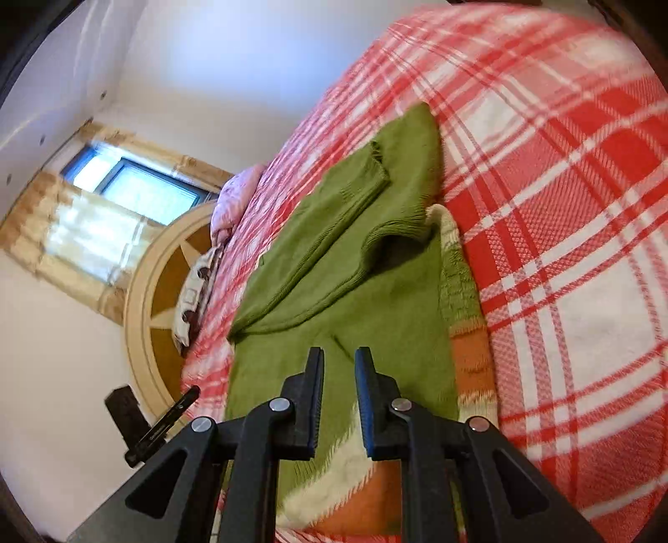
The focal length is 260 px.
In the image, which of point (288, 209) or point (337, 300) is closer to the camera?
point (337, 300)

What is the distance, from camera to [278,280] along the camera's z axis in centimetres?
34.1

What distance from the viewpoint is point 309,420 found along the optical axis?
74 mm

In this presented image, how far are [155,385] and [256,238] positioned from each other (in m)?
1.177

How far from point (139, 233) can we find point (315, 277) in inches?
72.94

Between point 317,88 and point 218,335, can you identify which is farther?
point 317,88

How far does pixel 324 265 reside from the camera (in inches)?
10.52

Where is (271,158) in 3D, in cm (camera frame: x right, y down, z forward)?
(-65.9, -129.1, 229.3)

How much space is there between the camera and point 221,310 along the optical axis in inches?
32.17

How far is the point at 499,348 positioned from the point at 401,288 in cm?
8.0

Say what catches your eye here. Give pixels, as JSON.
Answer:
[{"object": "bed", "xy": [564, 209]}]

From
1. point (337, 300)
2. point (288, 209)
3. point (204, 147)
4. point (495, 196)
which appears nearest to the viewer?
point (495, 196)

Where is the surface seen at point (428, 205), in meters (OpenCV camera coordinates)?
(0.066, -0.059, 0.171)

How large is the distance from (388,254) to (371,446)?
146 millimetres

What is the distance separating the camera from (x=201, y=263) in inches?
52.35

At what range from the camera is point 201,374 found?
77.0 centimetres

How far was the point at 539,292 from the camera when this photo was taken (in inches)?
3.76

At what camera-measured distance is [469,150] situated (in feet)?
0.519
